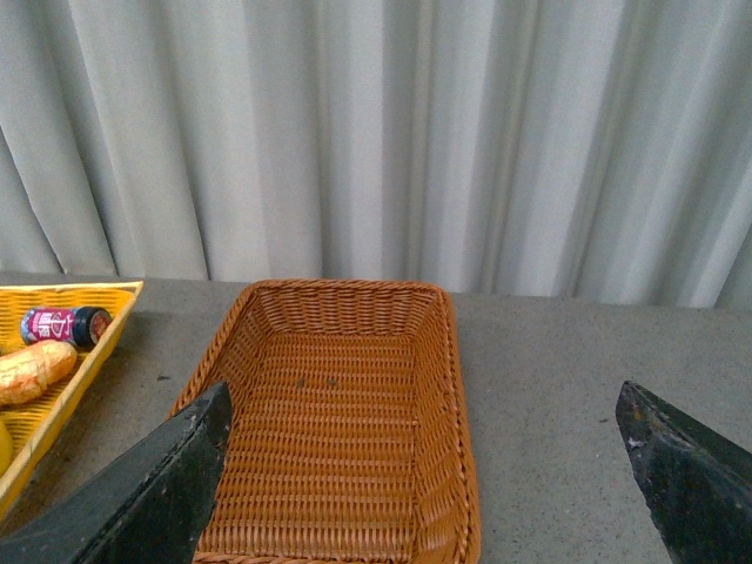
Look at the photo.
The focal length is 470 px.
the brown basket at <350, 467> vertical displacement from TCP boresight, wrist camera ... down by 26.7 cm
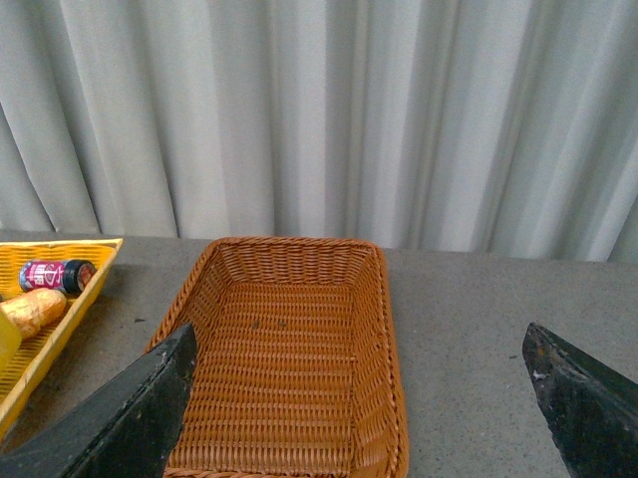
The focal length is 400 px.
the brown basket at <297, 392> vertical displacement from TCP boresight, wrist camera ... down by 26.5 cm
